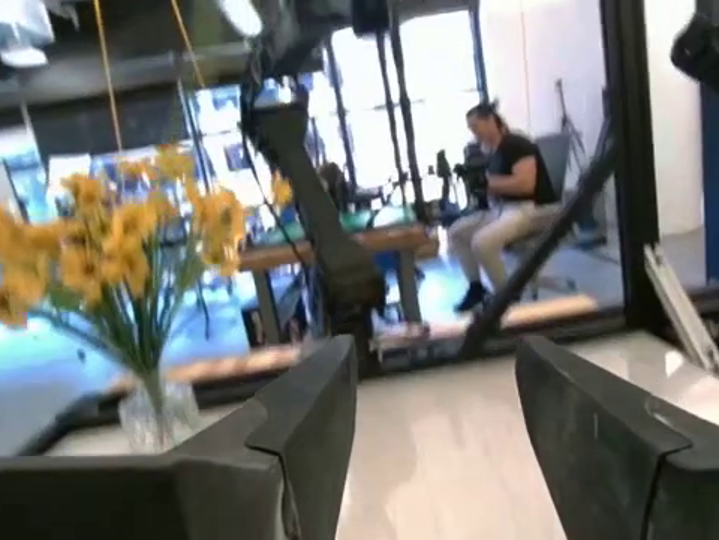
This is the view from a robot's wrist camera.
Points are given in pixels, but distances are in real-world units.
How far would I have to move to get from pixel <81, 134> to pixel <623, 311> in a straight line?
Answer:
4.20 m
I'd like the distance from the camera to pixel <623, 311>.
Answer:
0.59 m
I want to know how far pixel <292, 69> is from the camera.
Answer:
0.57 m
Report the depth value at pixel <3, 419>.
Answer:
2.89 m
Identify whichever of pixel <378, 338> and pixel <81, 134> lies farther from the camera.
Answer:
Pixel <81, 134>
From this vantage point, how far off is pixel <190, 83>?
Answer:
3.87 m
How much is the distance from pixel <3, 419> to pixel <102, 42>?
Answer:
2.70 m
